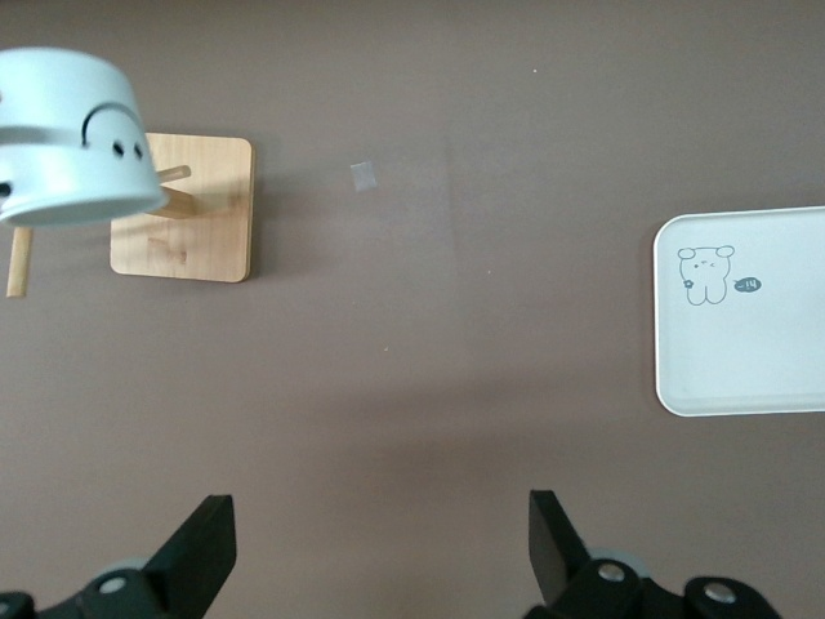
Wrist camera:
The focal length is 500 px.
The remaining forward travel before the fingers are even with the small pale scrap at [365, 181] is 0.407 meters.
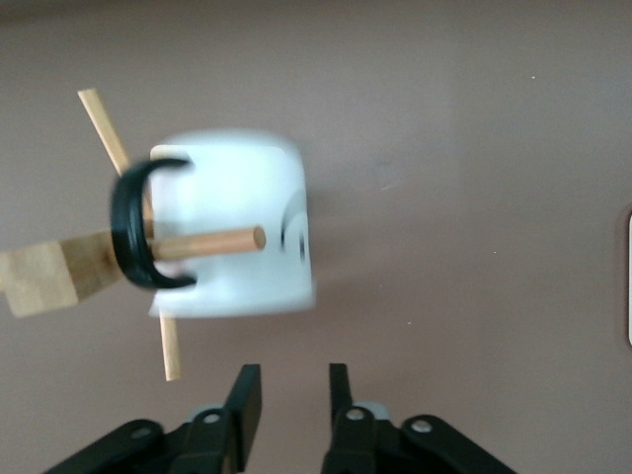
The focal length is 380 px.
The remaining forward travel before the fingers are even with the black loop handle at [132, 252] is 0.027 meters.
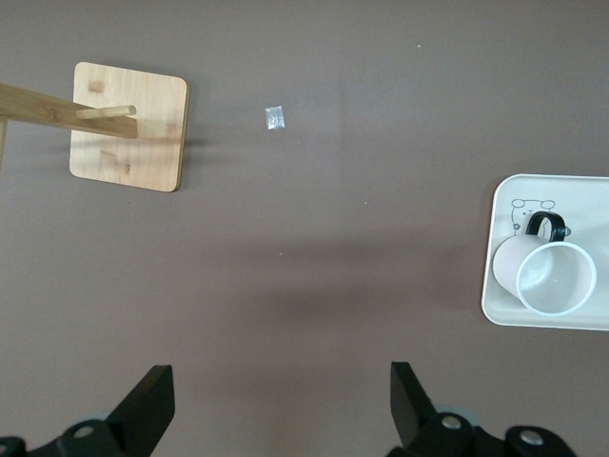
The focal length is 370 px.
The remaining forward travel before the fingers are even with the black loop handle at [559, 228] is 0.292 meters.
